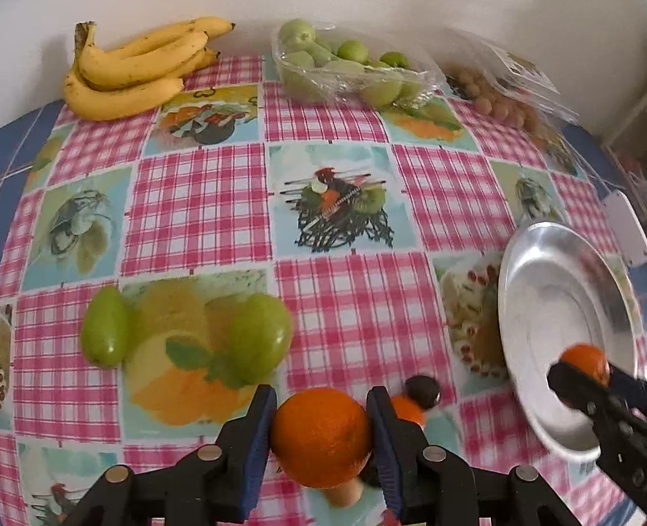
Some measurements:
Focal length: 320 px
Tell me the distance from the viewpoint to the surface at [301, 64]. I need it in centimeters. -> 27.6
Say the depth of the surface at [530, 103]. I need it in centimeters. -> 31.6
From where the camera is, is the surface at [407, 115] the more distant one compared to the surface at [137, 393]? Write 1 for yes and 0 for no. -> 1
